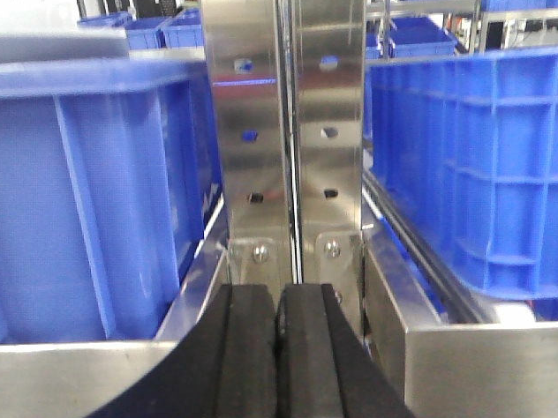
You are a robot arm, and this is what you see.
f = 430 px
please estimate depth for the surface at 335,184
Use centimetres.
33 centimetres.
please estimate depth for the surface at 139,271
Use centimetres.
26 centimetres.
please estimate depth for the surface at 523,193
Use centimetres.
27 centimetres.
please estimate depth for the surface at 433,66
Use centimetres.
34 centimetres.
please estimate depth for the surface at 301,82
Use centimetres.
30 centimetres.
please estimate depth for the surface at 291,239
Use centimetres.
36 centimetres.
